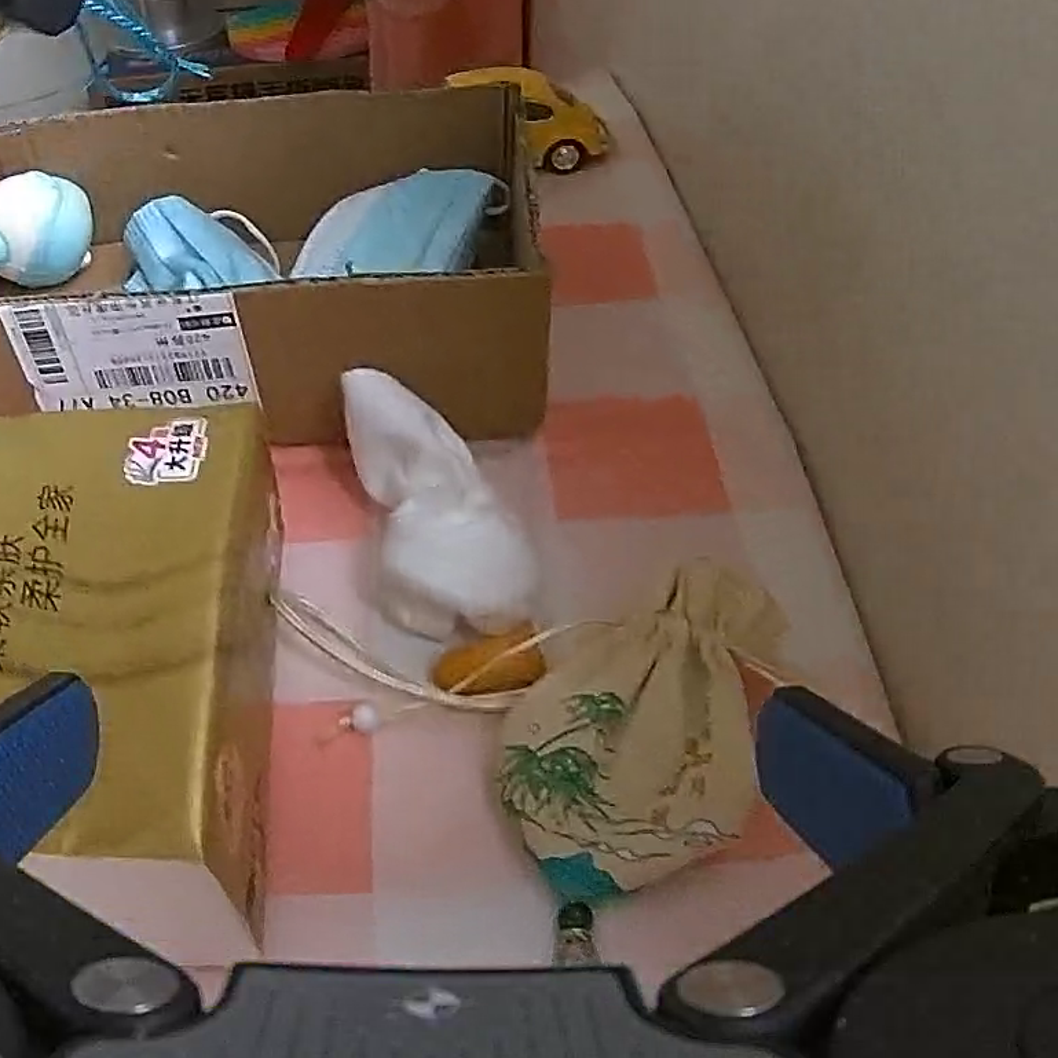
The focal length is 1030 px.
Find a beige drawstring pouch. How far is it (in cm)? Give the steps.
Pixel: (644, 747)
Endpoints: (502, 815), (744, 688)
Span in pixels = √((744 − 502)² + (815 − 688)²) = 273 px
Actual span ≈ 6.4 cm
Depth = focal length × actual span ÷ span in pixels = 1030 × 6.4 ÷ 273 = 24.1 cm
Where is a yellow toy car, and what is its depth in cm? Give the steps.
Pixel: (555, 121)
Endpoints: (486, 67), (594, 161)
Span in pixels = √((594 − 486)² + (161 − 67)²) = 143 px
Actual span ≈ 6.9 cm
Depth = focal length × actual span ÷ span in pixels = 1030 × 6.9 ÷ 143 = 49.7 cm
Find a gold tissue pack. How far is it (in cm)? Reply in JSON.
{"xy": [83, 584], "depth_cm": 22.0}
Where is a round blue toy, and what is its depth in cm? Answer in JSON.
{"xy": [33, 226], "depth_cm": 37.0}
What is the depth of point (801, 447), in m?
0.327
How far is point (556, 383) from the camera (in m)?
0.354
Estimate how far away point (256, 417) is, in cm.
26.6
